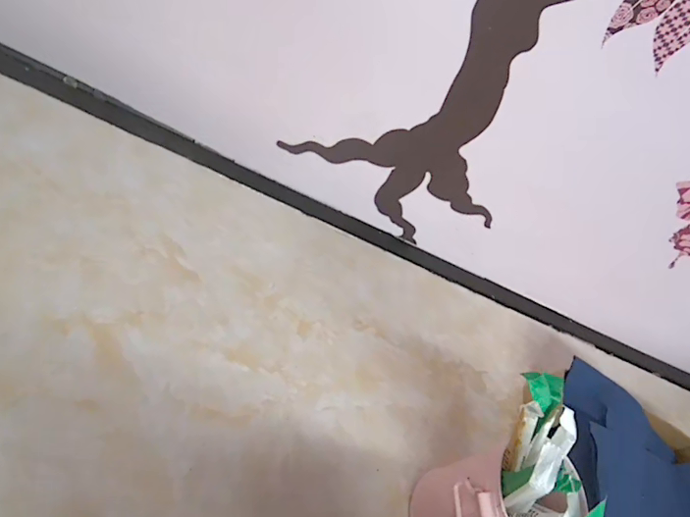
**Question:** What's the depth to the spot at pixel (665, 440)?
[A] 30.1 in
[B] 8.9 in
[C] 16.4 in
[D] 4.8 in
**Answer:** A

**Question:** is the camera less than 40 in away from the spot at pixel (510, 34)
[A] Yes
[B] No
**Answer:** A

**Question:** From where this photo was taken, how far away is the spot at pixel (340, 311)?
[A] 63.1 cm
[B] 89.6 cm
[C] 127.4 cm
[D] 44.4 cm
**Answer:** A

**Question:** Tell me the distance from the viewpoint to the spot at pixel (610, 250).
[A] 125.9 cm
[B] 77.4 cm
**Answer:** B

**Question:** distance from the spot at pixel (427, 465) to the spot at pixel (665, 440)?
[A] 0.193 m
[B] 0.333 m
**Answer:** B

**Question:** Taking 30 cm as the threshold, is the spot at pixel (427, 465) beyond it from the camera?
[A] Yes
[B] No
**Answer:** A

